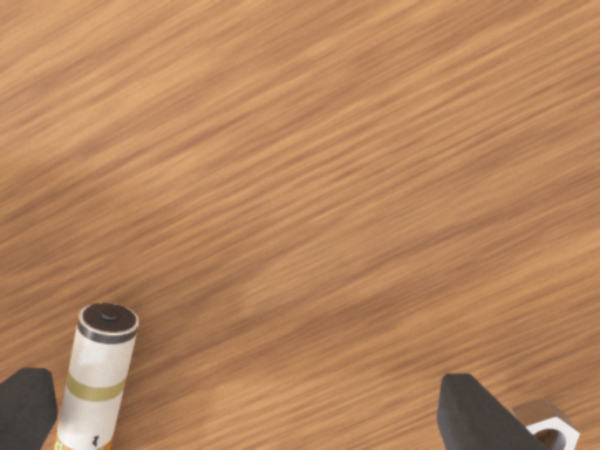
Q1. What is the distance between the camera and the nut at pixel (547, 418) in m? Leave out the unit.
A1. 0.148

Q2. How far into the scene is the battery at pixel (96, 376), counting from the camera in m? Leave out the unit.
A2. 0.134

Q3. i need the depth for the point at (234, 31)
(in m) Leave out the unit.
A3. 0.120

